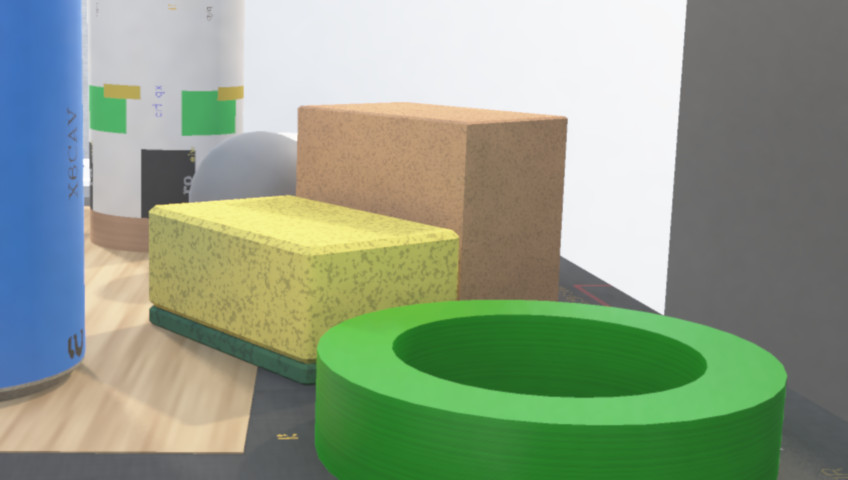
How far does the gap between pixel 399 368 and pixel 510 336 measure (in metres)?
0.07

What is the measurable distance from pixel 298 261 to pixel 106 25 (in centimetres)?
22.5

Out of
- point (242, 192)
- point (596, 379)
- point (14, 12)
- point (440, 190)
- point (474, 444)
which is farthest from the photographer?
point (242, 192)

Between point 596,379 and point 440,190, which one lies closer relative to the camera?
point 596,379

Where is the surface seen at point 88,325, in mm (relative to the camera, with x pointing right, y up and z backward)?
(-110, -28, -400)

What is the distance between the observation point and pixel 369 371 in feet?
0.90

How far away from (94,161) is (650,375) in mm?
301

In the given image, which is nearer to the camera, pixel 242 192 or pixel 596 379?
pixel 596 379

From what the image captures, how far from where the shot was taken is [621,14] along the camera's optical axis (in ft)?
10.58

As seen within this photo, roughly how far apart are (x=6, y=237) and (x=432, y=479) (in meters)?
0.13

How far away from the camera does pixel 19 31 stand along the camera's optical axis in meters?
0.30

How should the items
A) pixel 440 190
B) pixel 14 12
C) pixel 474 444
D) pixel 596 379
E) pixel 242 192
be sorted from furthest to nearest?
pixel 242 192
pixel 440 190
pixel 596 379
pixel 14 12
pixel 474 444

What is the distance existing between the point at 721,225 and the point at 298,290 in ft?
1.39

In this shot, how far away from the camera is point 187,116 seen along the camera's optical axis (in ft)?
1.71

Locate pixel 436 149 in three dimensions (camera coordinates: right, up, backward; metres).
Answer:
(0.004, 0.029, -0.393)

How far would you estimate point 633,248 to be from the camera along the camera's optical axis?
327.9cm

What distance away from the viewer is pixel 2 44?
0.986 ft

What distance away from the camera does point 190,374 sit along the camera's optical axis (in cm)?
35.0

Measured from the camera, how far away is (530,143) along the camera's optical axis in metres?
0.41

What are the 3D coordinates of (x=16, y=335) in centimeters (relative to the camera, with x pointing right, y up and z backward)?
(-10.5, -2.4, -31.5)

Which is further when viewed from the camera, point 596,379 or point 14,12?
point 596,379

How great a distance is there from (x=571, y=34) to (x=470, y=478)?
10.381 ft

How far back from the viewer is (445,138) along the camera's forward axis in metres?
0.39
